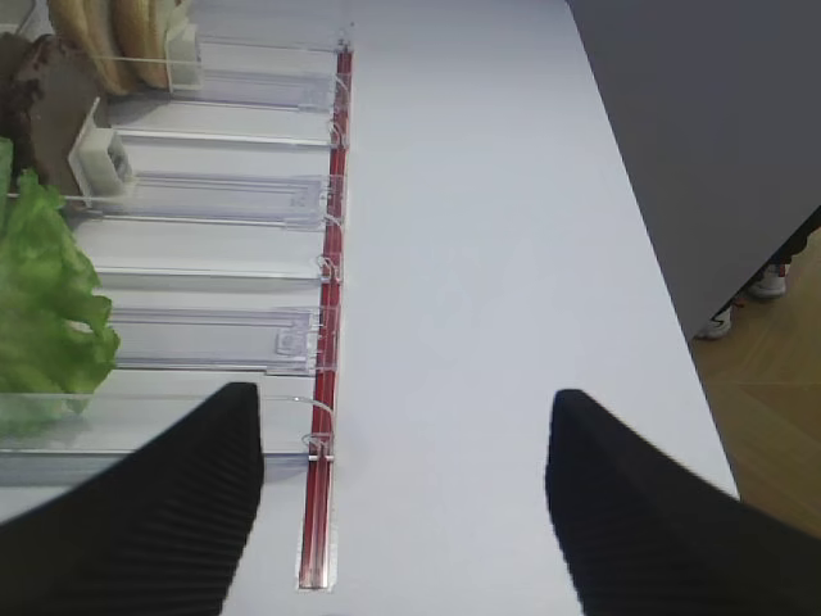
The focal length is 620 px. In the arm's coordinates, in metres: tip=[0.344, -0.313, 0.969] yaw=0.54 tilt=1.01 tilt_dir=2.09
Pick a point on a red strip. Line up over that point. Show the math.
Red strip: pixel (329, 385)
Going straight down, the gripper lands at: (393, 594)
Error right in the image ~ -0.034 m
Error up in the image ~ 0.095 m
Image right, in the arm's axes = (cos(yaw), sin(yaw)) = (cos(0.54), sin(0.54)) = (0.858, 0.514)
Image up, in the arm's axes = (-sin(yaw), cos(yaw)) = (-0.514, 0.858)
Move = error right * image right + error up * image up = -0.034 * (0.858, 0.514) + 0.095 * (-0.514, 0.858) = (-0.078, 0.064) m
New position = tip + move = (0.344, -0.313) + (-0.078, 0.064) = (0.266, -0.249) m
Length of the move = sqrt((-0.078)**2 + 0.064**2) = 0.101 m
Lined up before the move (within 0.02 m)? 0.101 >= 0.02, so no
